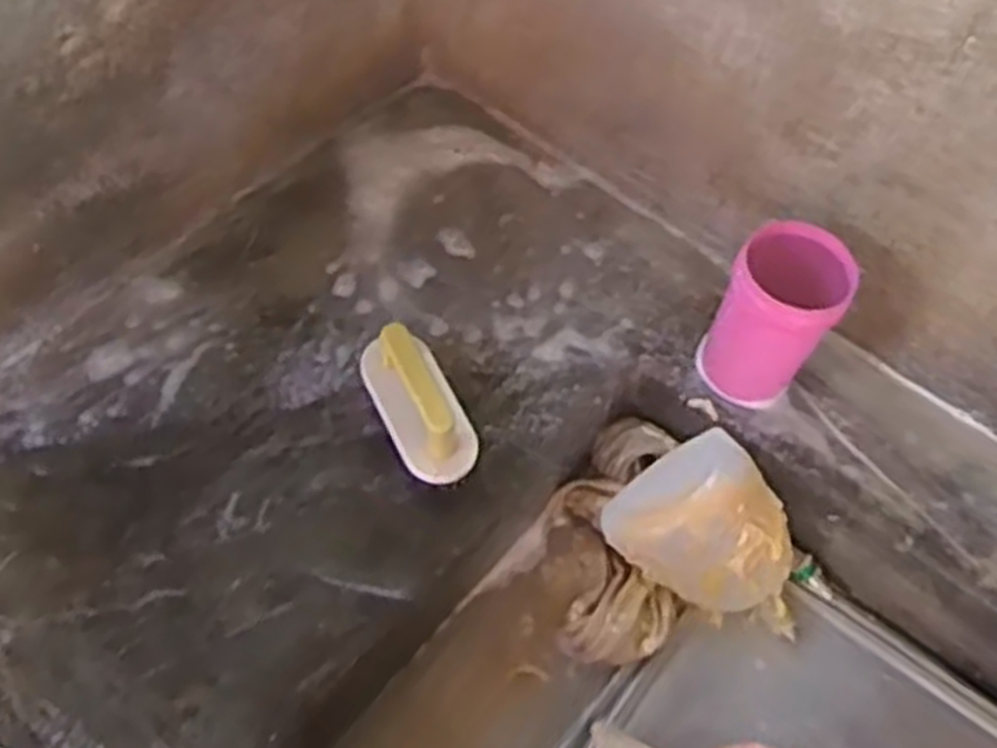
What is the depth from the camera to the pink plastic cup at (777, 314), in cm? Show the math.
Opposite edges: (818, 226), (730, 402)
Physical size parallel to the image plane ≈ 16.0 cm
Size in the image = √((818 - 730)² + (402 - 226)²) = 197 px
Focal length ≈ 990 px
Distance = focal length × physical size / size in the image = 990 × 16.0 / 197 = 80.4 cm
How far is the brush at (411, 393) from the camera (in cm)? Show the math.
Opposite edges: (381, 330), (460, 480)
Physical size parallel to the image plane ≈ 13.5 cm
Size in the image = √((460 - 381)² + (480 - 330)²) = 170 px
Distance = focal length × physical size / size in the image = 990 × 13.5 / 170 = 78.6 cm
